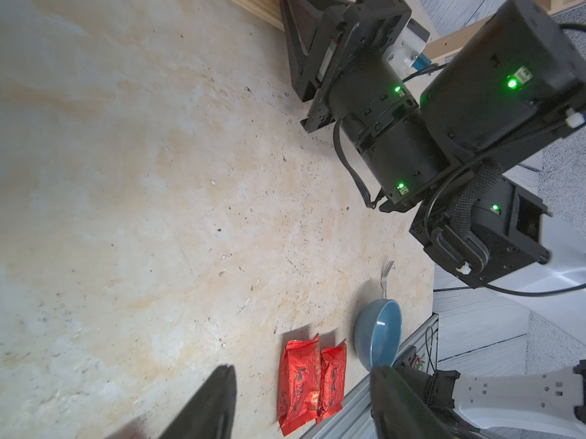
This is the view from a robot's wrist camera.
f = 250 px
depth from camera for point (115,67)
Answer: Looks like 17.1 centimetres.
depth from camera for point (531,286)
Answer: Looks like 17.9 centimetres.
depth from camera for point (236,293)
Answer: Looks like 23.8 centimetres.
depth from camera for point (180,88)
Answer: Looks like 20.0 centimetres.
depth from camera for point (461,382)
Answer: Looks like 39.8 centimetres.
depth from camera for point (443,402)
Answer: Looks like 39.8 centimetres.
